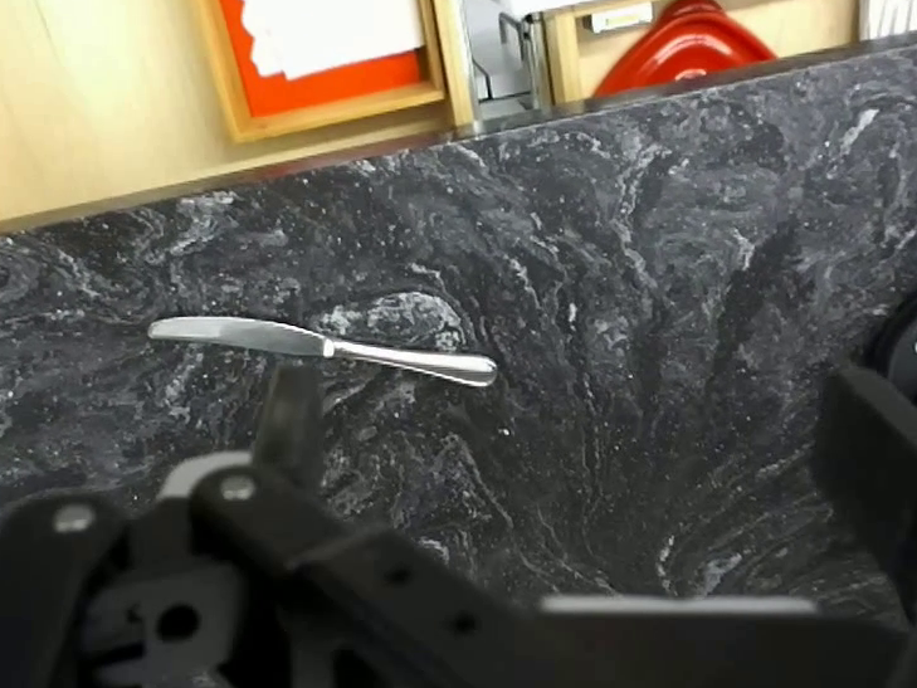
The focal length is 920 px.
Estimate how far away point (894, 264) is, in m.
0.617
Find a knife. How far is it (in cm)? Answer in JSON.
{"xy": [228, 331], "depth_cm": 59.7}
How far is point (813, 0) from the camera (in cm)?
68.5
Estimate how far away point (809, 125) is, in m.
0.574
